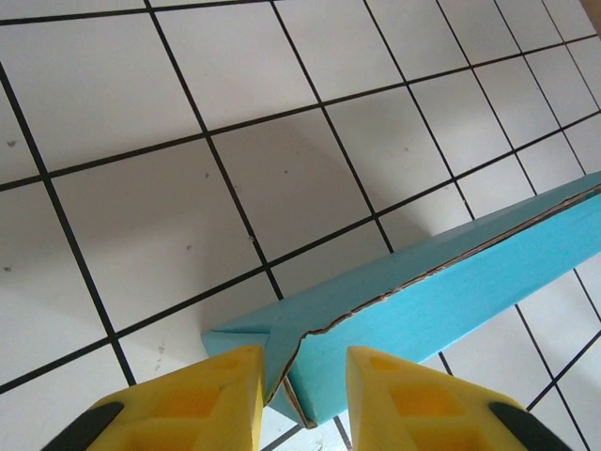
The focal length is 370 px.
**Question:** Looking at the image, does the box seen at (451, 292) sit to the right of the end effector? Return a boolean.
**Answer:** true

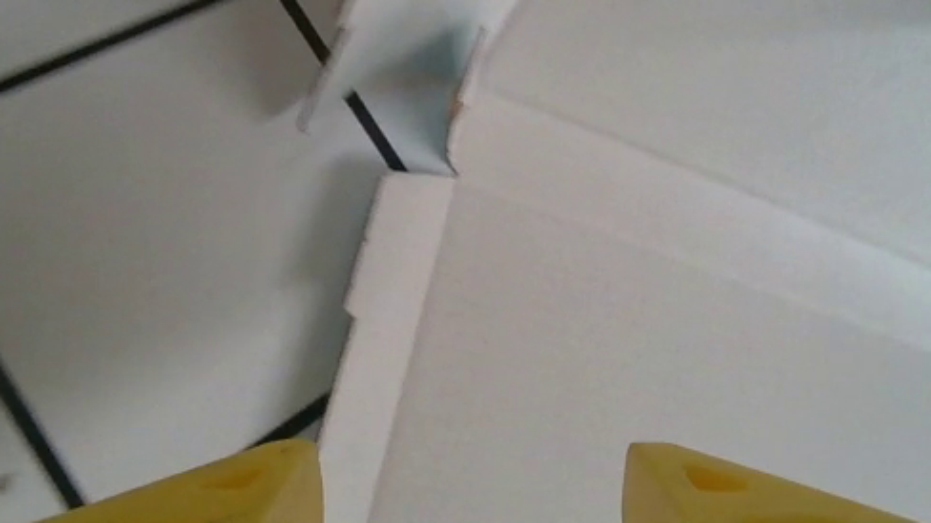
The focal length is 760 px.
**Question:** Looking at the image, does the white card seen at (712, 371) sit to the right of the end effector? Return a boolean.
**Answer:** true

